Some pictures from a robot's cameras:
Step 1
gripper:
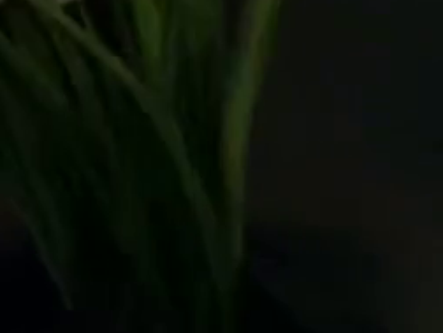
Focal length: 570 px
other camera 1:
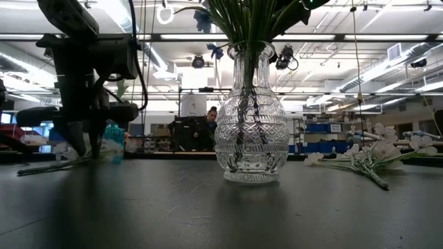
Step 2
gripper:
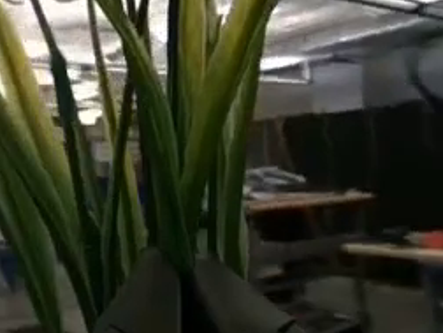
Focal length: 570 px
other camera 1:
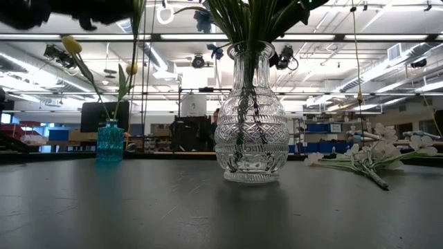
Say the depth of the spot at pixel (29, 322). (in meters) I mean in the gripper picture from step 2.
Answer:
4.27
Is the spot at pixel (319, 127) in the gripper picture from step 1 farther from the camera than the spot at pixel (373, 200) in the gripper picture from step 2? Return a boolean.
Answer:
false
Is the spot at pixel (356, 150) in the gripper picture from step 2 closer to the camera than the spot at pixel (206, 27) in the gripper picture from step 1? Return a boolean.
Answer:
false
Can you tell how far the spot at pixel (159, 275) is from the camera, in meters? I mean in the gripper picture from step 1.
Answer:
0.10
